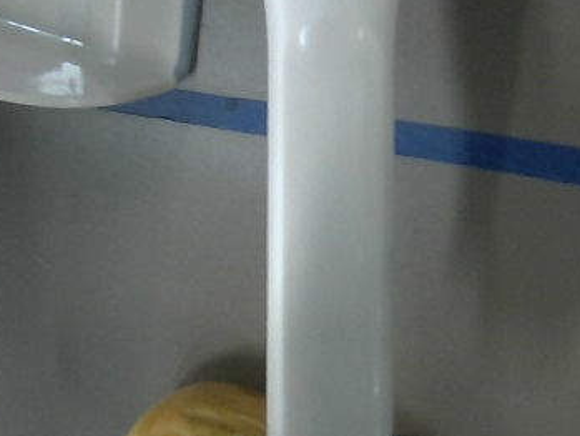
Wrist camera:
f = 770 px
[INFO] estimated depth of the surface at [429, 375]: 23.8 centimeters.
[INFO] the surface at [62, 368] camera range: 27.4 centimeters.
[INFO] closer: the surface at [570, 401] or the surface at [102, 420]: The surface at [570, 401].
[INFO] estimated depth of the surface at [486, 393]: 23.6 centimeters.
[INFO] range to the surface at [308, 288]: 13.9 centimeters.
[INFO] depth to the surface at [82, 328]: 26.5 centimeters.
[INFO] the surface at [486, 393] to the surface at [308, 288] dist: 11.9 centimeters.
